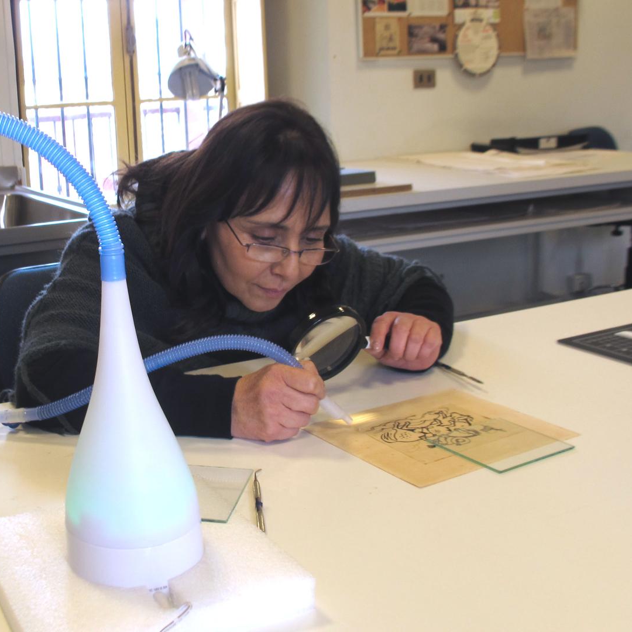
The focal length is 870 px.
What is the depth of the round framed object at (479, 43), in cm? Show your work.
Edges: (476, 17), (476, 76)
Actual size ≈ 23.7 cm
Size in the image = 76 − 17 = 59 px
Depth = focal length × actual size / size in the image = 870 × 23.7 / 59 = 349.5 cm
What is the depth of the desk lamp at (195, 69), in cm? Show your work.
Edges: (188, 30), (188, 100)
Actual size ≈ 20.9 cm
Size in the image = 100 − 30 = 70 px
Depth = focal length × actual size / size in the image = 870 × 20.9 / 70 = 259.8 cm
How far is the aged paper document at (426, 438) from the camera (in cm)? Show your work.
Edges: (308, 426), (576, 435)
Actual size ≈ 29.4 cm
Size in the image = √((576 − 308)² + (435 − 426)²) = 268 px
Depth = focal length × actual size / size in the image = 870 × 29.4 / 268 = 95.4 cm
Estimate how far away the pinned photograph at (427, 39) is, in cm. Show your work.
Edges: (407, 39), (447, 39)
Actual size ≈ 15.6 cm
Size in the image = 447 − 407 = 40 px
Depth = focal length × actual size / size in the image = 870 × 15.6 / 40 = 339.3 cm
